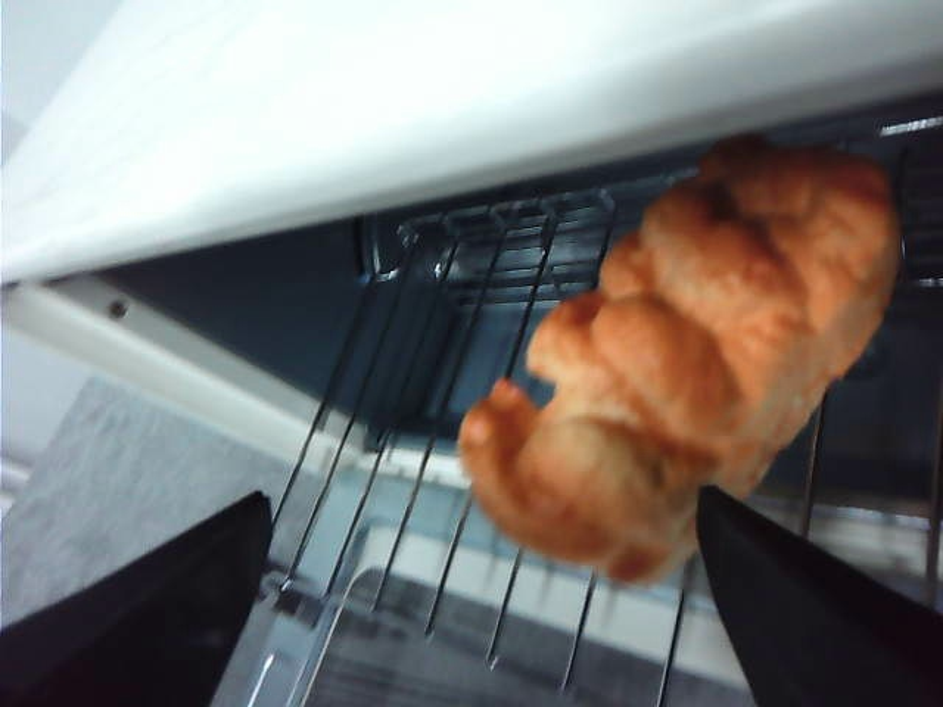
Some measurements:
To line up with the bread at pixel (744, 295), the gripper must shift right.
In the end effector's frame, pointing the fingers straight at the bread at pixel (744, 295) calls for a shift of 1.9 inches to the right and 1.5 inches up.
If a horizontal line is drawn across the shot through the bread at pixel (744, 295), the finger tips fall below it.
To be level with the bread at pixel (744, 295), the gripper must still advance 0.6 inches.
